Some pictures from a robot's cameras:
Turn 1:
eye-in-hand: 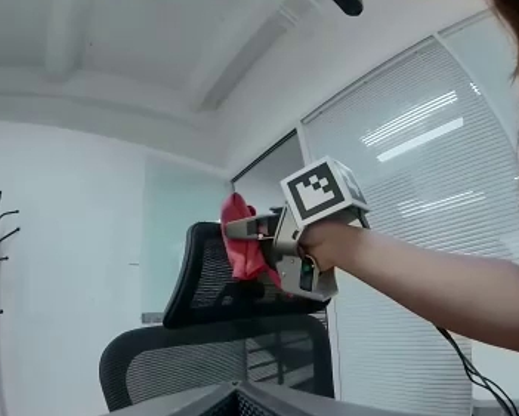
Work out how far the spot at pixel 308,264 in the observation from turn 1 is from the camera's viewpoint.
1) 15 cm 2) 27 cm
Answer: 2
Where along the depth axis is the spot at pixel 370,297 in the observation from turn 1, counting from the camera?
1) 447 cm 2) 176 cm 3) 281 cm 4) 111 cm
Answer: 4
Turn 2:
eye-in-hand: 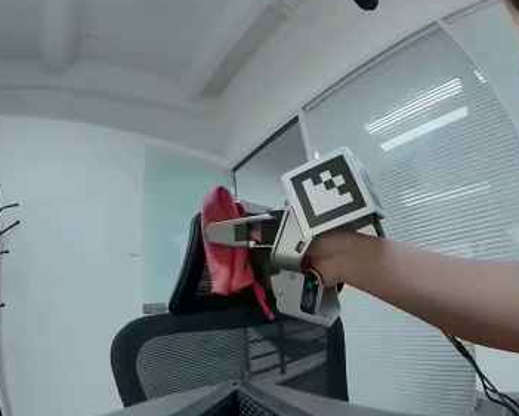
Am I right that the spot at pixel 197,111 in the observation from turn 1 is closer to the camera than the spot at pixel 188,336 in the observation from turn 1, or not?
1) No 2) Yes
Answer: 1
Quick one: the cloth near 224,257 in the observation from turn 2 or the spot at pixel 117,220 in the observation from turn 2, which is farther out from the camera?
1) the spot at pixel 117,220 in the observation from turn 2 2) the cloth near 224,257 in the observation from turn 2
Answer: 1
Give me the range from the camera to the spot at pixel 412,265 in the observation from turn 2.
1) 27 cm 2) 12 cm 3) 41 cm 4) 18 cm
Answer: 4
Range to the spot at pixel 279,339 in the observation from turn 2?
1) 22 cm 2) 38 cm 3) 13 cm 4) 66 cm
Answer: 2
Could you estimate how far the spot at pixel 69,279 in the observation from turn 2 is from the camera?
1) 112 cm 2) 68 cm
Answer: 1
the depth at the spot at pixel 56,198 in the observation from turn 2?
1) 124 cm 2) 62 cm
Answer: 1
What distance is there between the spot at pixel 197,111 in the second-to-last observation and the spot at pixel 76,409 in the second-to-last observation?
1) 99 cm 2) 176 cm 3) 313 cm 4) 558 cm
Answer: 3
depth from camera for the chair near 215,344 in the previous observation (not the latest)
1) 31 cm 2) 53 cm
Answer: 1
